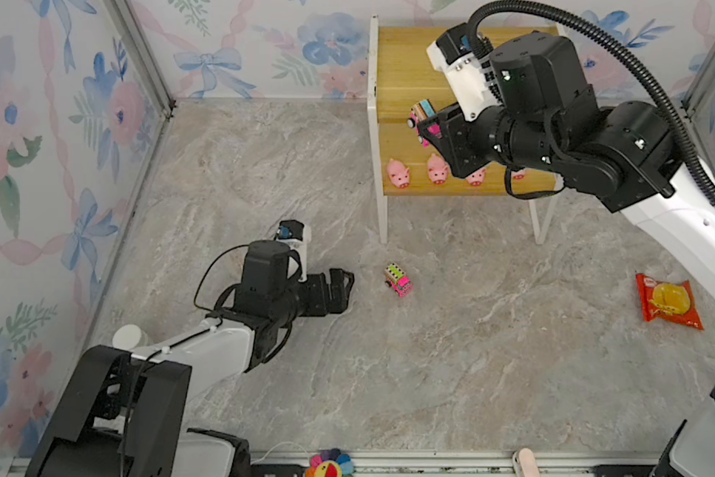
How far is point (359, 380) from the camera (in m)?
0.856
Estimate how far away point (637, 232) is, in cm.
102.2
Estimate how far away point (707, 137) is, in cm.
121.9
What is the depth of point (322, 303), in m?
0.823
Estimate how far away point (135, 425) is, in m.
0.441
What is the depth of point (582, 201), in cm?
106.4
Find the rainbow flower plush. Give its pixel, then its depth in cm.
(330, 475), 76.6 cm
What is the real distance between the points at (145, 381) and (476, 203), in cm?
71.1
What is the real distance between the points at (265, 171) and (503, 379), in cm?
59.1
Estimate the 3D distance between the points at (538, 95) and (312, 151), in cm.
73.7
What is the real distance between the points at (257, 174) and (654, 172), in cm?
83.2
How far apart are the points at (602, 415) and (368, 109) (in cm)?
57.3
